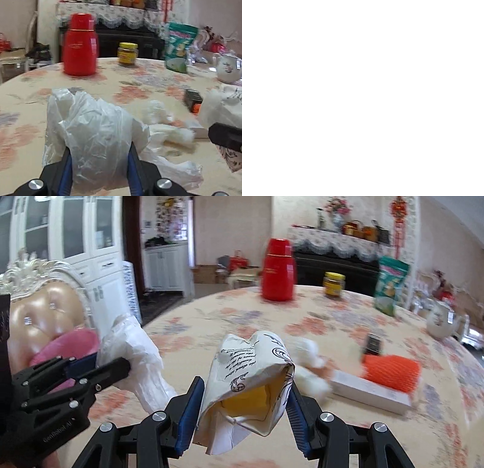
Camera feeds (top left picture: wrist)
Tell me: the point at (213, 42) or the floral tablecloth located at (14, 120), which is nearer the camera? The floral tablecloth located at (14, 120).
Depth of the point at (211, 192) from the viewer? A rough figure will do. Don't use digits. Twenty-four centimetres.
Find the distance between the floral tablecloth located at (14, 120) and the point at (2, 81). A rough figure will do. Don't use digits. Two hundred sixty-nine centimetres.
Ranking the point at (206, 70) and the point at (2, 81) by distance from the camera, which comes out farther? The point at (2, 81).
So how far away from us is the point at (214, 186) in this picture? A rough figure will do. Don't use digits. Twenty-five centimetres.
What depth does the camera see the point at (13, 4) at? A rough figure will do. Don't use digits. Three hundred seven centimetres.
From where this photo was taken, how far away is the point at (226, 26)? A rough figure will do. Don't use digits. Three hundred ninety-one centimetres.
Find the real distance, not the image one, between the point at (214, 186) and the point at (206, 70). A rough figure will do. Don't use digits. Ninety-four centimetres.
